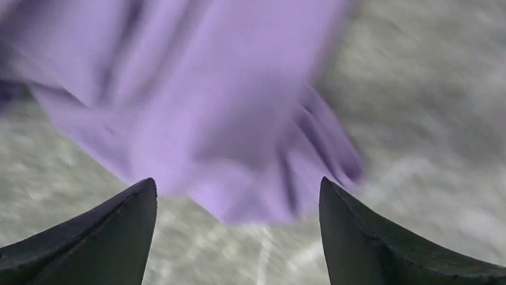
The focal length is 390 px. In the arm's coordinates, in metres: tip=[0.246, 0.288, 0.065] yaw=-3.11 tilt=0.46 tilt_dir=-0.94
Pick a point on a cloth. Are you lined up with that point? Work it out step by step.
Cloth: pixel (168, 32)
Where the gripper would land: (254, 154)
Error right in the image ≈ -0.035 m
Error up in the image ≈ 0.052 m
Image right, in the arm's axes = (cos(yaw), sin(yaw)) = (cos(-3.11), sin(-3.11)) = (-1.000, -0.032)
Image up, in the arm's axes = (-sin(yaw), cos(yaw)) = (0.032, -1.000)
Move = error right × image right + error up × image up = -0.035 × (-1.000, -0.032) + 0.052 × (0.032, -1.000) = (0.037, -0.051) m
Goal = tip + move = (0.246, 0.288) + (0.037, -0.051) = (0.283, 0.237) m
Length of the move = √(0.037² + (-0.051)²) = 0.063 m
Lined up (within 0.02 m)? 0.063 ≥ 0.02, so no
